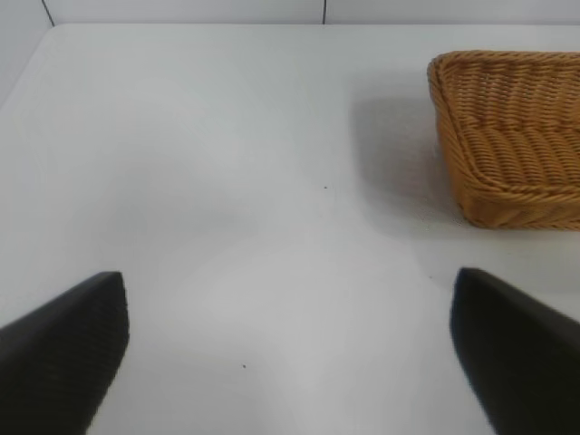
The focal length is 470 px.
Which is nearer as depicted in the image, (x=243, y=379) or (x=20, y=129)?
(x=243, y=379)

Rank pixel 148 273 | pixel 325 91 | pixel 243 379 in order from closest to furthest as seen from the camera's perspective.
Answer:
pixel 243 379
pixel 148 273
pixel 325 91

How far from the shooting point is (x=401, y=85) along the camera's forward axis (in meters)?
0.59

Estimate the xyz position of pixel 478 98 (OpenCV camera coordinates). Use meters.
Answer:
(0.203, -0.120, 0.524)

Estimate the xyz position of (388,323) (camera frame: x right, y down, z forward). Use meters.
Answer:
(0.078, 0.100, 0.395)

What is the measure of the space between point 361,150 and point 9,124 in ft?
1.28

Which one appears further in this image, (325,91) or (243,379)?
(325,91)

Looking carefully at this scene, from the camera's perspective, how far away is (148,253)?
0.43 meters

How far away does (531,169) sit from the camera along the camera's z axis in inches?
19.54

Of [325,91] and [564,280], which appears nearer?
[564,280]

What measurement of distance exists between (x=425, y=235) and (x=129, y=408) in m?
0.29

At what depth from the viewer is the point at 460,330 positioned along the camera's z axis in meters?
0.12

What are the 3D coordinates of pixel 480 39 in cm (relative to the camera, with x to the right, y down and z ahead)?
(26.0, -23.4, 66.4)

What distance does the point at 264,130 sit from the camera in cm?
53.2

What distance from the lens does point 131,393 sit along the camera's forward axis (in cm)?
35.2

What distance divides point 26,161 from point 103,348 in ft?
1.48

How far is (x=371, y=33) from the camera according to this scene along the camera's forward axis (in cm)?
66.0

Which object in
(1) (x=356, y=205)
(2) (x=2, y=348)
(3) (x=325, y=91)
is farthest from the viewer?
(3) (x=325, y=91)

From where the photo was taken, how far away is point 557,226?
0.45 metres

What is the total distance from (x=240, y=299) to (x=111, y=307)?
0.968ft

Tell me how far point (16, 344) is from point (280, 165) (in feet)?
1.39

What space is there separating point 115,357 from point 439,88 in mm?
424

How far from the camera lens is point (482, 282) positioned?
0.11 metres
